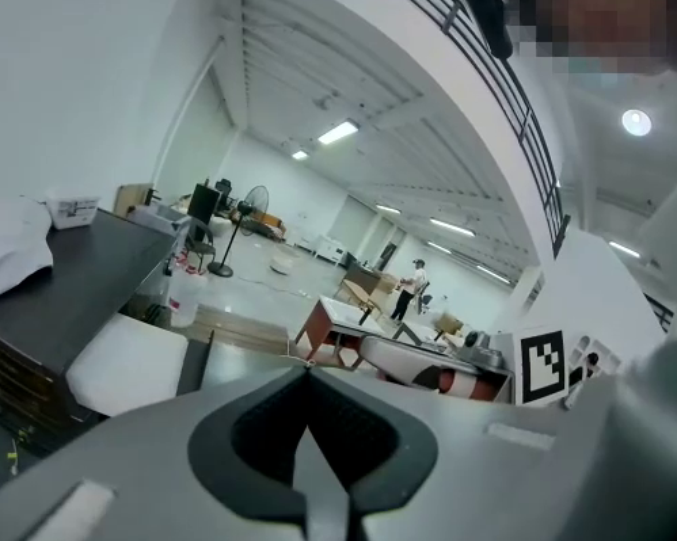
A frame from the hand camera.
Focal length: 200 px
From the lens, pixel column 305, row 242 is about 5.38 metres away.
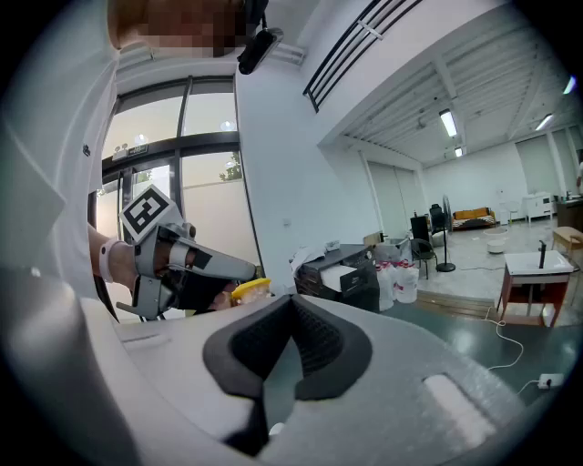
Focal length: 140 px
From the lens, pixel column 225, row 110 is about 1.75 metres away.
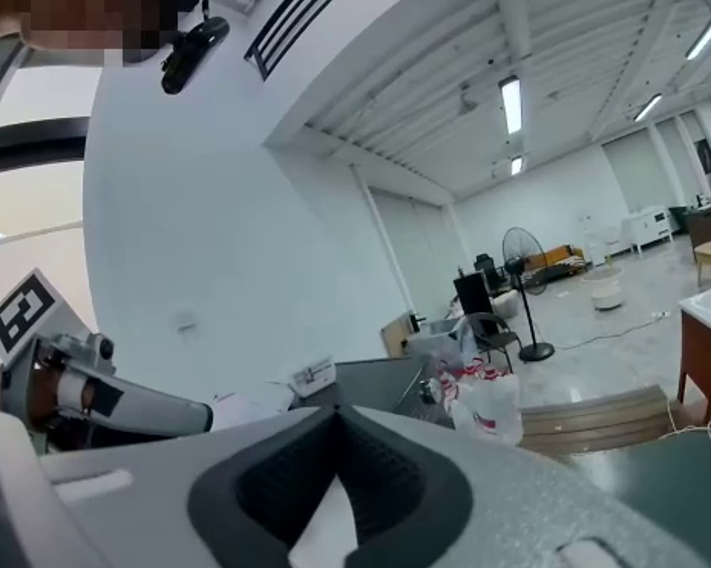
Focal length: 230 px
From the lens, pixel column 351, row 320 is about 1.68 metres away.
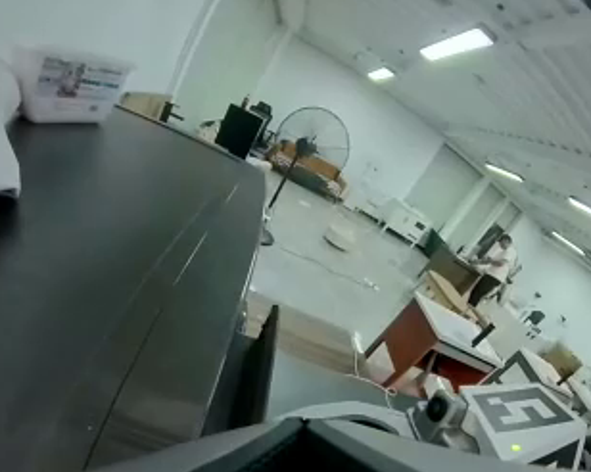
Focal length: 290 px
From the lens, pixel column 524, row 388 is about 0.15 metres away.
